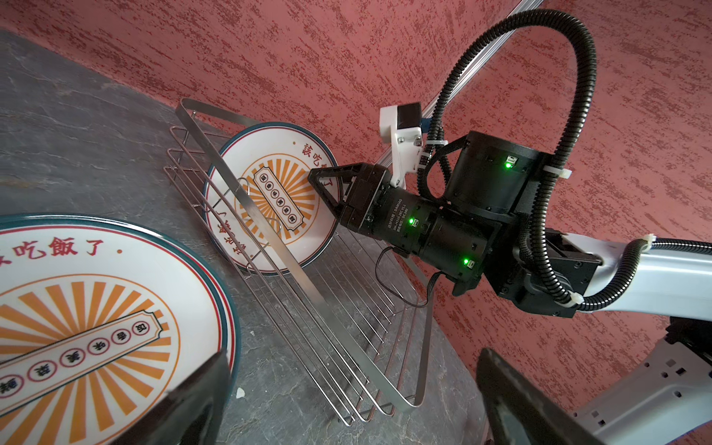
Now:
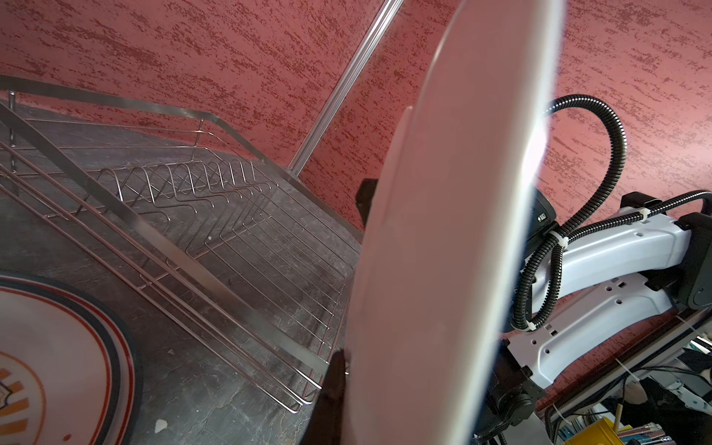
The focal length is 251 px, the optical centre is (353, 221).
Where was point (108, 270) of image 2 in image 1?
[217, 251]
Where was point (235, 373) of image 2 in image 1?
[296, 368]
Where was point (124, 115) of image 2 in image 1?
[239, 126]
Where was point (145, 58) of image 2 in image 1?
[267, 86]
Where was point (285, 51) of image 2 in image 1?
[374, 90]
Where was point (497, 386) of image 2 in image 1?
on the gripper
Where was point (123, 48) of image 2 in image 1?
[254, 77]
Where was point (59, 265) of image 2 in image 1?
[189, 239]
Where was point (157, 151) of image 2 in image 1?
hidden
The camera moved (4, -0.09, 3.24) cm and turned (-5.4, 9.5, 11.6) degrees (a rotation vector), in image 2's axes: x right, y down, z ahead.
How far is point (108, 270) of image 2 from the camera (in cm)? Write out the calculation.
Same point in image 1: (217, 251)
Lens distortion: small
Corrected for the turn = (217, 251) rotated by (5.4, -9.5, -11.6) degrees = (168, 263)
Disparity in x = 168 - 108 = 60 px
Pixels from centre = 168 - 353 = -185 px
Depth = (focal length * move right - pixels from centre * move ahead) / disparity = (251 * 4 - (-185) * 3.24) / 60 = (1004 - (-599.4)) / 60 = 1603.4 / 60 = 26.7 cm
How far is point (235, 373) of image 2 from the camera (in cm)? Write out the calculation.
Same point in image 1: (296, 368)
Lens distortion: small, but non-square pixels can throw off triangulation
Estimated depth ≈ 26.6 cm
